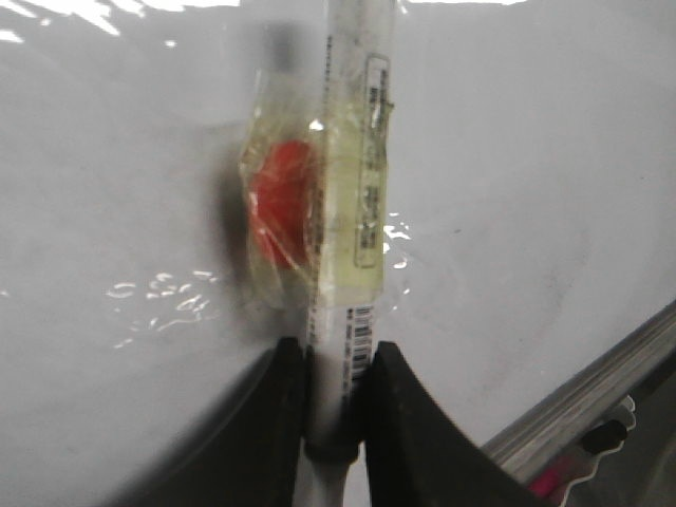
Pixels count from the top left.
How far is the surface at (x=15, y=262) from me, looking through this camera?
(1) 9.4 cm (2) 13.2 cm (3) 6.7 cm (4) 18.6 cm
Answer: 1
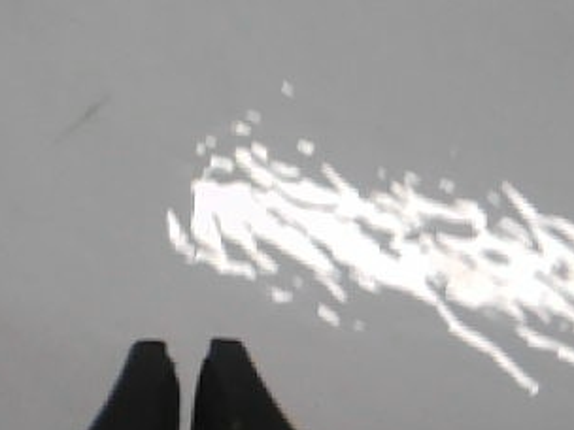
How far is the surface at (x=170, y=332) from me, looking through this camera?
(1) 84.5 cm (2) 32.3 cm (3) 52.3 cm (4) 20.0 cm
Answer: 4
